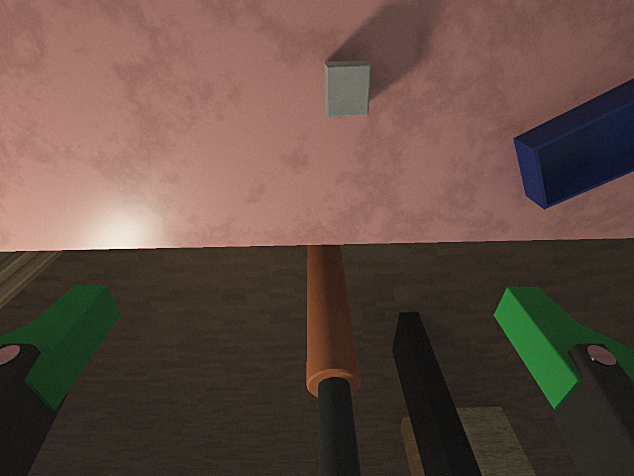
The off-center distance of the spot at pixel (450, 165) from the gripper centerline is 0.143 m right.
The off-center distance of the tray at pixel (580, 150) from the gripper centerline is 0.271 m right.
The off-center distance of the block from the gripper centerline is 0.028 m right.
The off-center distance of the spot at pixel (614, 196) from the gripper centerline is 0.340 m right.
